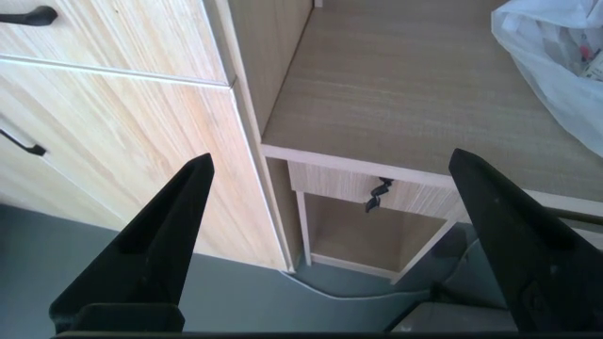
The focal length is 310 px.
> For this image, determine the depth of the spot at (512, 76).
approximately 437 millimetres
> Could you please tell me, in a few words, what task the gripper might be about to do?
Possibly opening a drawer.
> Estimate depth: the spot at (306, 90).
approximately 432 millimetres
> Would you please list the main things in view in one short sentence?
There is a wooden cabinet with dark handles, a desk with a small drawer, a white plastic bag, a cable on the floor and two black gripper fingers.
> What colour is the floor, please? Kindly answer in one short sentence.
The floor is grey.
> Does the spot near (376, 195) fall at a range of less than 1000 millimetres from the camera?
yes
